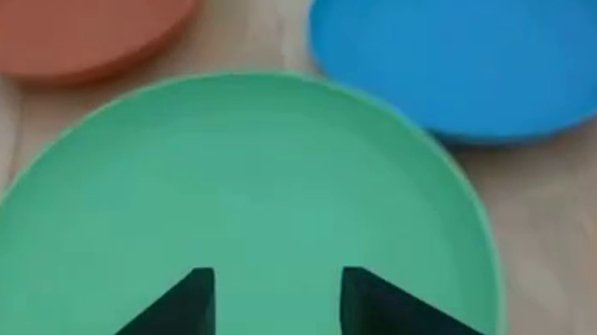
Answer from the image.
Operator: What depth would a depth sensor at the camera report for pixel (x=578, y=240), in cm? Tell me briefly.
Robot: About 30.2 cm from the camera.
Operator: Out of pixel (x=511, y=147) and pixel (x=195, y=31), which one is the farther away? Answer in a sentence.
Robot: Pixel (x=195, y=31) is farther.
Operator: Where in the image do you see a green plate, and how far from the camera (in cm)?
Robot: (x=219, y=225), 29.9 cm
